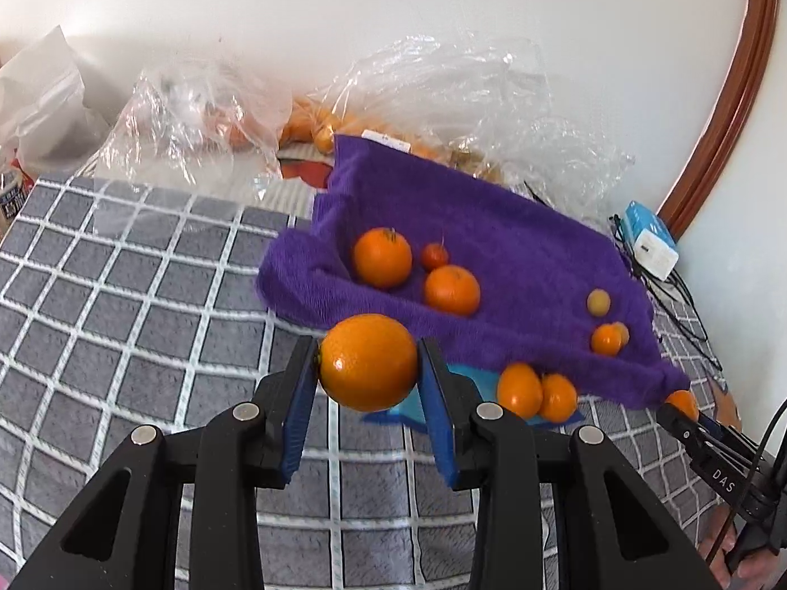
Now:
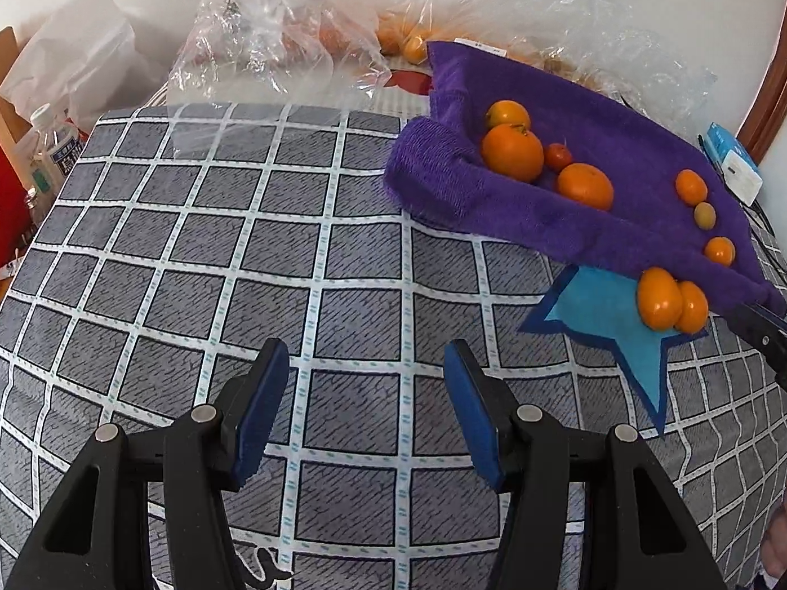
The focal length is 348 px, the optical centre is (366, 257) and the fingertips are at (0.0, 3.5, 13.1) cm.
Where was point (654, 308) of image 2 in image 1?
[510, 401]
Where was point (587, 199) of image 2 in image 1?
[447, 304]
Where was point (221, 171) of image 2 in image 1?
[130, 254]
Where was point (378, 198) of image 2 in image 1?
[252, 296]
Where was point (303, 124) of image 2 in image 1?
[203, 217]
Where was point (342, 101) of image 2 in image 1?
[243, 194]
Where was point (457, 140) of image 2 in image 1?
[320, 250]
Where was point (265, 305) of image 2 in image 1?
[151, 379]
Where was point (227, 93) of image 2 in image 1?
[145, 175]
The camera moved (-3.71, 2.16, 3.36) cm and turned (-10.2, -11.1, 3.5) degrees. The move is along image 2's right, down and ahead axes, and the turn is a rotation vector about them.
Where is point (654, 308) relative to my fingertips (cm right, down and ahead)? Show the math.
Match in image 1: (510, 401)
Lens distortion: too large to triangulate
Depth by eye ≈ 15.0 cm
Right of the camera ≈ 16.9 cm
Down from the camera ≈ 2.9 cm
From the fingertips = (right, down, depth) - fingertips = (16.9, 2.9, 15.0) - (0.0, 3.5, 13.1) = (16.9, -0.6, 1.9) cm
Between the fingers? no
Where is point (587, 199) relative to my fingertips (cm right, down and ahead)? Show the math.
Match in image 1: (447, 304)
Lens distortion: too large to triangulate
Depth by eye ≈ 18.1 cm
Right of the camera ≈ 13.6 cm
Down from the camera ≈ -3.6 cm
From the fingertips = (right, down, depth) - fingertips = (13.6, -3.6, 18.1) - (0.0, 3.5, 13.1) = (13.6, -7.1, 5.0) cm
Between the fingers? no
